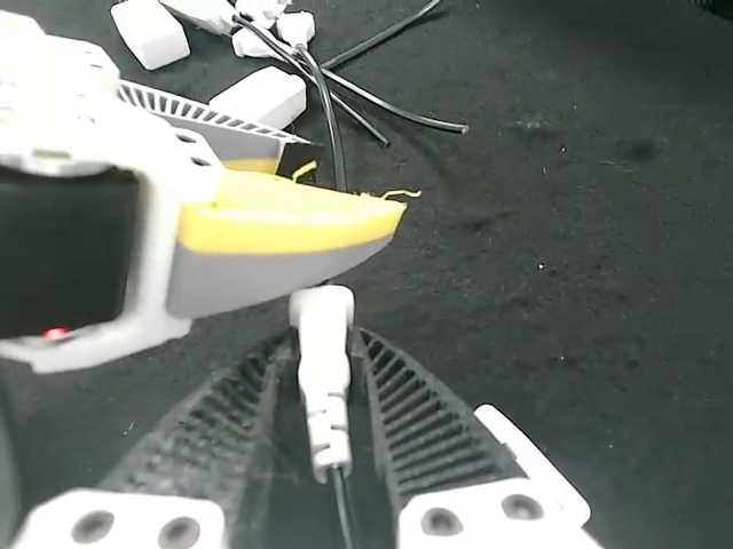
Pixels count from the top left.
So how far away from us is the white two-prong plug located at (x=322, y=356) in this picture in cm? 11.5
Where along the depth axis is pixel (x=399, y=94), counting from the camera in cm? 31.7
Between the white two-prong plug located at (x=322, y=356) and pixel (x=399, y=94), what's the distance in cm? 24.0
